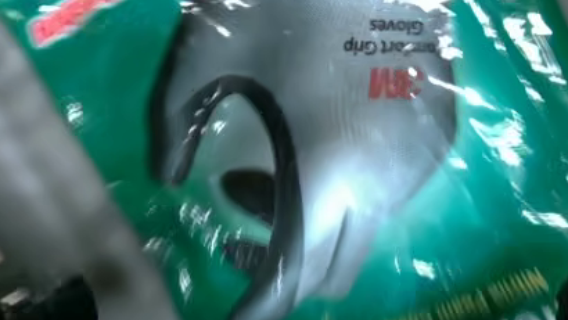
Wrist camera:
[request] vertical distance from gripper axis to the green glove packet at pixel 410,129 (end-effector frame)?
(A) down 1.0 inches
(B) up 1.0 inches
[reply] B
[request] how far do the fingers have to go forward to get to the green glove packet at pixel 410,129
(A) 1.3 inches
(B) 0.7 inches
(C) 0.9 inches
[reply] A
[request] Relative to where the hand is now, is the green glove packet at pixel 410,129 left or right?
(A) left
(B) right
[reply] B
